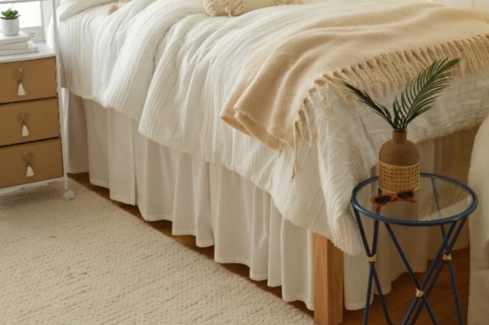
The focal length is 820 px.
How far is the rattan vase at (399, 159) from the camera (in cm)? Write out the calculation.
Edge pixels: (395, 131), (394, 195)
Actual size ≈ 17.4 cm
Size in pixels = √((395 - 394)² + (195 - 131)²) = 64 px
Distance = focal length · actual size / size in pixels = 820 · 17.4 / 64 = 222.9 cm
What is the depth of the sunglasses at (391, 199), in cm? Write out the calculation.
Edge pixels: (371, 199), (416, 194)
Actual size ≈ 12.2 cm
Size in pixels = √((416 - 371)² + (199 - 194)²) = 45 px
Distance = focal length · actual size / size in pixels = 820 · 12.2 / 45 = 222.3 cm
